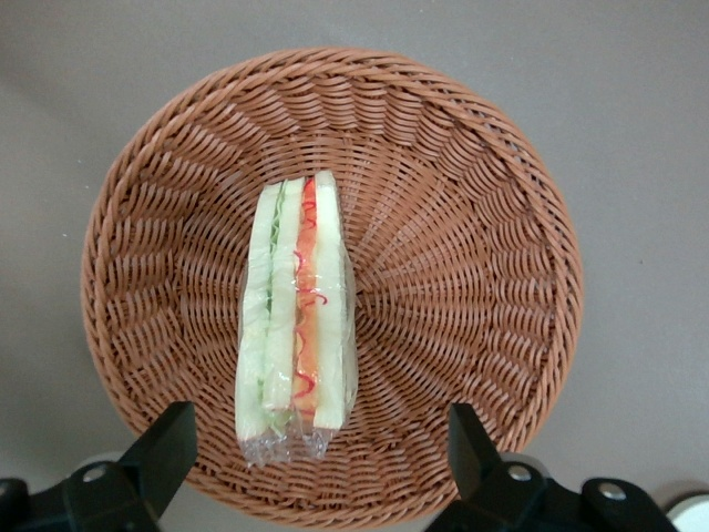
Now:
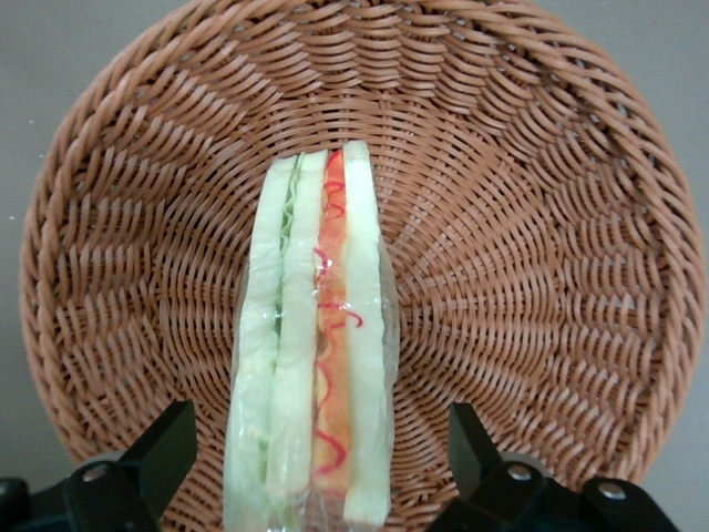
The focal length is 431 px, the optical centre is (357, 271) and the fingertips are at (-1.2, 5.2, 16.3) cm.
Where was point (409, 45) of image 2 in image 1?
[360, 101]
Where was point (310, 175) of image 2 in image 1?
[291, 197]
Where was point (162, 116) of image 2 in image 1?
[181, 158]
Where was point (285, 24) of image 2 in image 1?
[269, 91]
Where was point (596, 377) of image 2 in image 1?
[516, 342]
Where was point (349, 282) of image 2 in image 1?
[318, 273]
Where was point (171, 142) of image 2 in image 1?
[187, 175]
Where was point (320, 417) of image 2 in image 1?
[298, 364]
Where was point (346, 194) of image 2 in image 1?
[316, 211]
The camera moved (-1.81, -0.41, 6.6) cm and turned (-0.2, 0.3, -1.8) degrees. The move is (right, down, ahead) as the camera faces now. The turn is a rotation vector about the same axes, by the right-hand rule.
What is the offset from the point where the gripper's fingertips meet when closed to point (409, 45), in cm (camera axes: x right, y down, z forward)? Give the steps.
In image 1: (360, 101)
Lens distortion: small
With the camera's turn undone = (360, 101) rotated by (0.2, -0.3, 1.8) degrees = (363, 99)
Disparity in y = 99 - 45 = 54 px
Pixels from centre = 99 - 271 = -172 px
Depth = (focal length · move down - pixels from centre · move ahead) / disparity = (431 · (-0.41) - (-172) · 6.6) / 54 = (-176.71 - (-1135.2)) / 54 = 958.49 / 54 = 17.7 cm
Right of the camera = (x - centre x) · depth / focal length = (409 - 357) · 17.7 / 431 = 2.1 cm
Down from the camera = (y - centre y) · depth / focal length = (45 - 271) · 17.7 / 431 = -9.3 cm
Offset = (right, down, depth) - fingertips = (2.1, -9.3, 17.7) - (-1.2, 5.2, 16.3) = (3.3, -14.5, 1.4) cm
If I closed now, would that point be between the fingertips? no
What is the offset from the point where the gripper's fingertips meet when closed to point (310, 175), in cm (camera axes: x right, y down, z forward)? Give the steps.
In image 1: (291, 197)
Lens distortion: small
With the camera's turn undone = (291, 197) rotated by (0.2, -0.3, 1.8) degrees = (291, 193)
Disparity in x = 291 - 310 = -19 px
Pixels from centre = 291 - 357 = -66 px
Depth = (focal length · move right - pixels from centre · move ahead) / disparity = (431 · (-1.81) - (-66) · 6.6) / (-19) = (-780.11 - (-435.6)) / (-19) = -344.51 / (-19) = 18.1 cm
Right of the camera = (x - centre x) · depth / focal length = (310 - 357) · 18.1 / 431 = -2.0 cm
Down from the camera = (y - centre y) · depth / focal length = (175 - 271) · 18.1 / 431 = -4.0 cm
Offset = (right, down, depth) - fingertips = (-2.0, -4.0, 18.1) - (-1.2, 5.2, 16.3) = (-0.8, -9.2, 1.8) cm
If I closed now, would that point be between the fingertips? no
